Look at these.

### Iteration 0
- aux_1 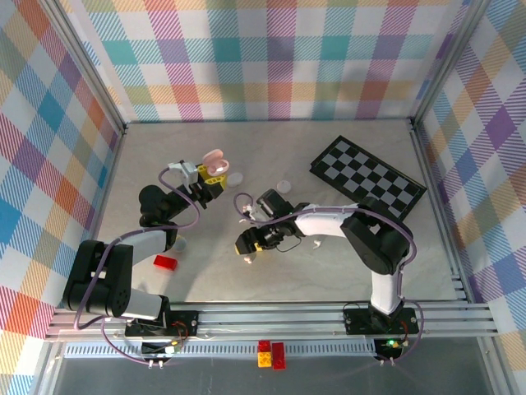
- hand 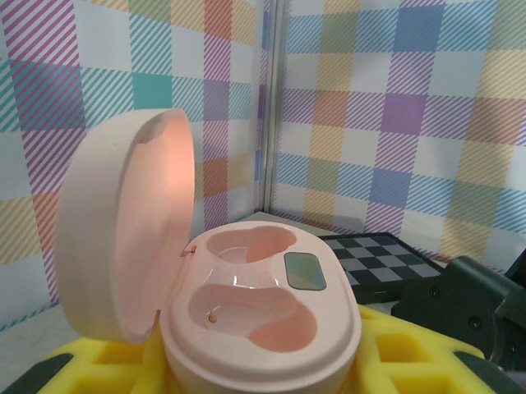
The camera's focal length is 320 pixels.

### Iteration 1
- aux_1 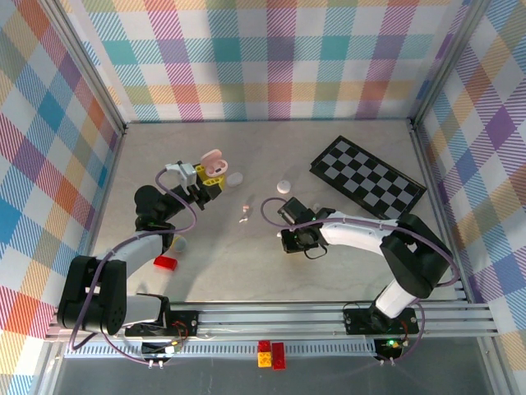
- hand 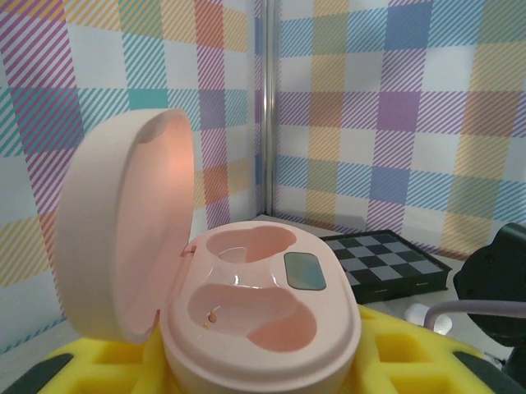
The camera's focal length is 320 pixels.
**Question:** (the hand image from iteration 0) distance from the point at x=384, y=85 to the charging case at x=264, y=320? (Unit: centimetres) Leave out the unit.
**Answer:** 79.2

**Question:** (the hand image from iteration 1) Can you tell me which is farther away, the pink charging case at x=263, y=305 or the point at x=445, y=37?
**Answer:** point at x=445, y=37

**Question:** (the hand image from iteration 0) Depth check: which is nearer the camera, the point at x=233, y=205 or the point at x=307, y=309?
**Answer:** point at x=307, y=309

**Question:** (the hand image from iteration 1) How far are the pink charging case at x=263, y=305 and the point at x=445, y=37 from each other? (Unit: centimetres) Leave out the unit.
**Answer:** 78.6

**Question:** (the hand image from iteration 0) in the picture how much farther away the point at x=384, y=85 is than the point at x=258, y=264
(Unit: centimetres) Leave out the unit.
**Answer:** 66.8

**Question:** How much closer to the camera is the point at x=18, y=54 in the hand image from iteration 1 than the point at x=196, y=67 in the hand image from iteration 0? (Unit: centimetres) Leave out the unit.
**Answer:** 24.0

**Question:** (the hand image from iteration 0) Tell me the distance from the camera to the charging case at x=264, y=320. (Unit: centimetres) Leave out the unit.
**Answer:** 6.4

